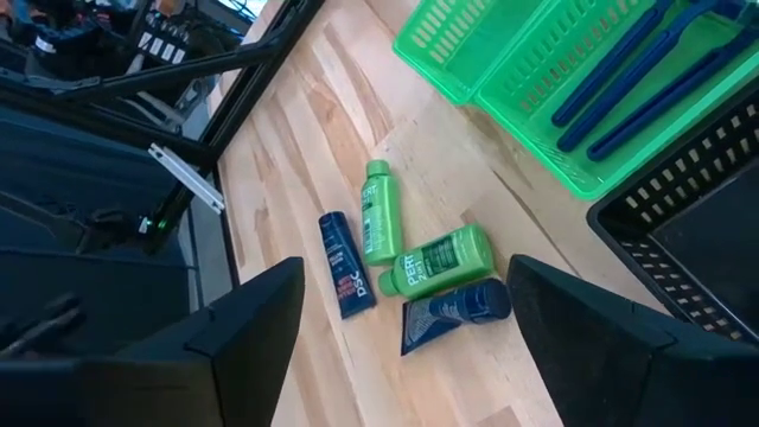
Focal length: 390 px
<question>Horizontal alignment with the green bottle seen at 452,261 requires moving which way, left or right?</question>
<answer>right</answer>
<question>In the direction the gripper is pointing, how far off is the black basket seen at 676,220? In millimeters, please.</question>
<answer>approximately 105 mm</answer>
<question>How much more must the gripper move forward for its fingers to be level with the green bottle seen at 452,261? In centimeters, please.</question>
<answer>approximately 15.8 cm</answer>
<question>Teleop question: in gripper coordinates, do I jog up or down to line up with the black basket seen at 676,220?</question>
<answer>down</answer>
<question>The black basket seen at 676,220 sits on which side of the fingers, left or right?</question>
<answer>right</answer>
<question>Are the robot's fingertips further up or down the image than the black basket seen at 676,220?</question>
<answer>down</answer>
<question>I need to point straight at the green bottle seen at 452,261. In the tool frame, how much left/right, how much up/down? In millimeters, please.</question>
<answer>45 mm right; 79 mm down</answer>
